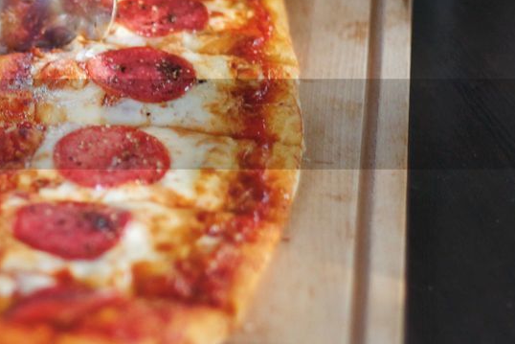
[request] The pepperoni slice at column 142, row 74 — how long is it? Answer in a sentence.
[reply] Based on the photo, the length of the pepperoni slice at column 142, row 74 is estimated at 4.5 centimeters.
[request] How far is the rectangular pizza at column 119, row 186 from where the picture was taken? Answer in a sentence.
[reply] Seen from the camera, the rectangular pizza at column 119, row 186 lies at a depth of 73.4 centimeters.
